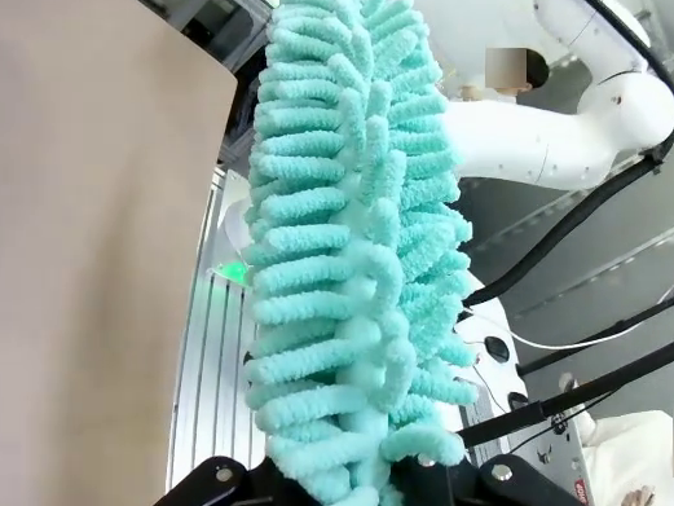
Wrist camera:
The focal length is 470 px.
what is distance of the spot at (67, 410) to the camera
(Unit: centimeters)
32.1 centimeters
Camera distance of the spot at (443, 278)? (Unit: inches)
4.9 inches
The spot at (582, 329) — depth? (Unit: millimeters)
2211 millimeters
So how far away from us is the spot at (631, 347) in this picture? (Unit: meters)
2.004 meters
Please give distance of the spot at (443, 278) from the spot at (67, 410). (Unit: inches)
13.3 inches
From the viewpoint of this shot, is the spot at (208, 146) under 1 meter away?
yes
